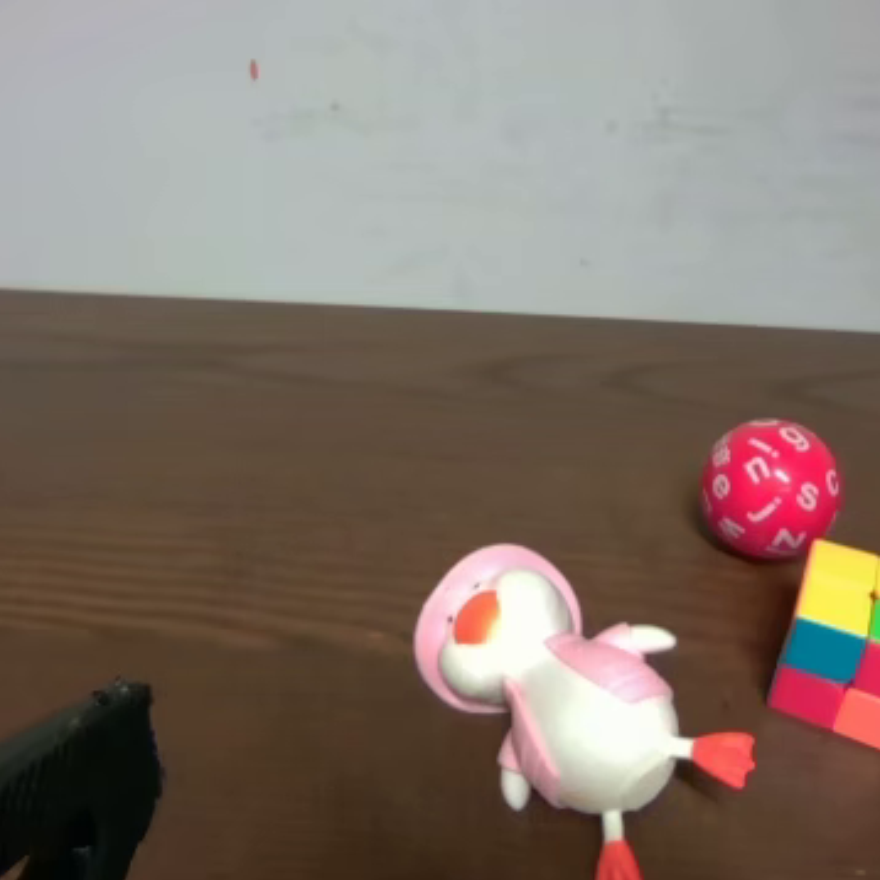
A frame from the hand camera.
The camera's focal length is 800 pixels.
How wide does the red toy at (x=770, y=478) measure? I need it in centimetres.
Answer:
5.9 centimetres
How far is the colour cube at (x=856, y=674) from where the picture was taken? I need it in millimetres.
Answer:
278 millimetres
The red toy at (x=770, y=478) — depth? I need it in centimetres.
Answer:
34.5 centimetres
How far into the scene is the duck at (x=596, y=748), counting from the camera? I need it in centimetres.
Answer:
24.1 centimetres
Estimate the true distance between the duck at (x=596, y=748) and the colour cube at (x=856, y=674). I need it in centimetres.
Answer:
10.2 centimetres
